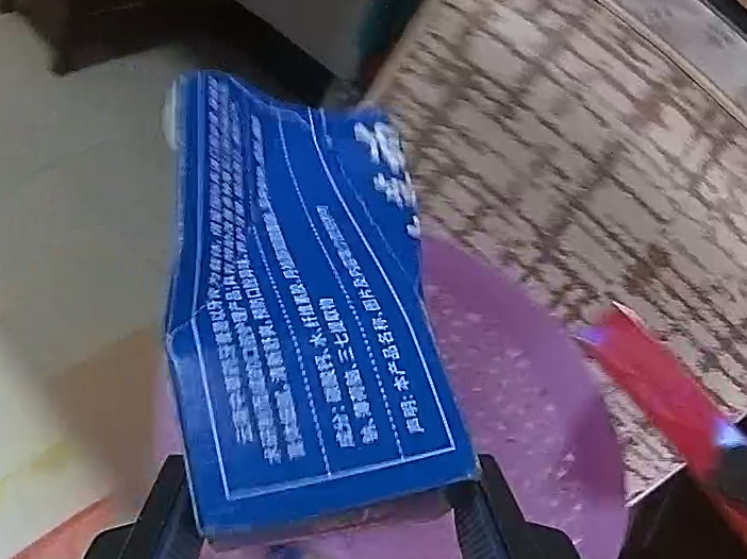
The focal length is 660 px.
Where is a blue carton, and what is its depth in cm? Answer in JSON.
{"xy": [315, 403], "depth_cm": 10.1}
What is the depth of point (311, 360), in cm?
10.4
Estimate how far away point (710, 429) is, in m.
0.209
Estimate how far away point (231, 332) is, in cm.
10.4
